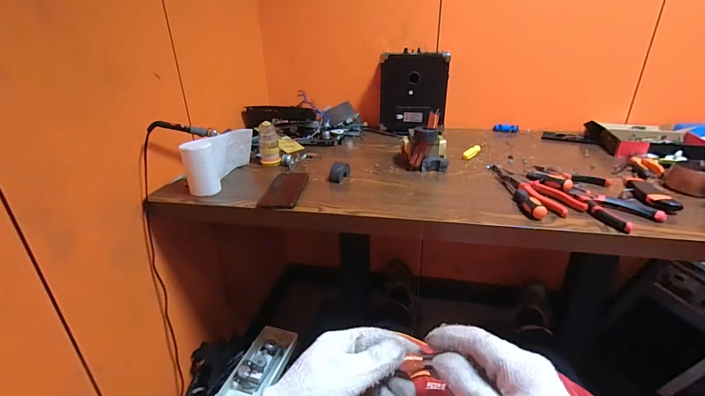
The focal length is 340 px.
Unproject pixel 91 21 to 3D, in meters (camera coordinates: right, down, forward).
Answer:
(-0.408, -0.277, 0.535)

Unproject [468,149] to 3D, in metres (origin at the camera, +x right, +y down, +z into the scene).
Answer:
(0.300, -0.125, 0.889)

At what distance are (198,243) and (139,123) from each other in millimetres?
398

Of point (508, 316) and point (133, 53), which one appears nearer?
point (133, 53)

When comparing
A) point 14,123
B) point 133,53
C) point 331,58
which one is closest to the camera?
point 14,123

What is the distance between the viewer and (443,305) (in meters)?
1.20

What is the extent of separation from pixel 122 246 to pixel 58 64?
354 mm

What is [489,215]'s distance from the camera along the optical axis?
0.61 metres

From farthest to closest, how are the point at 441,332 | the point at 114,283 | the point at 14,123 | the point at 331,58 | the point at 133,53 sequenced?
the point at 331,58, the point at 114,283, the point at 133,53, the point at 14,123, the point at 441,332

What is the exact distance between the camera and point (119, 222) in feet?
2.19

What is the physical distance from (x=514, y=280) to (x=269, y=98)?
3.530ft

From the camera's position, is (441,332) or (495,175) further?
(495,175)

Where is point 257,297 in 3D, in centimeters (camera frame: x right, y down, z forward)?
(-34.7, 36.7, 125.7)

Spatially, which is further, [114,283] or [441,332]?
[114,283]

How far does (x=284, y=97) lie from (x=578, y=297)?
1098 mm

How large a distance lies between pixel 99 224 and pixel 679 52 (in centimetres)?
178.4

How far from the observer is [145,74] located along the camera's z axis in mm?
656

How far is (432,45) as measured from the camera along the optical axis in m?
1.04

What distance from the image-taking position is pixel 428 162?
0.80 meters

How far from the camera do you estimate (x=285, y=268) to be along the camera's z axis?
4.546 feet

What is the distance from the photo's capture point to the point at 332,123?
105.8cm

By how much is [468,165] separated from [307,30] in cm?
63.8

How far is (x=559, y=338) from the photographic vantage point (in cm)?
104.5
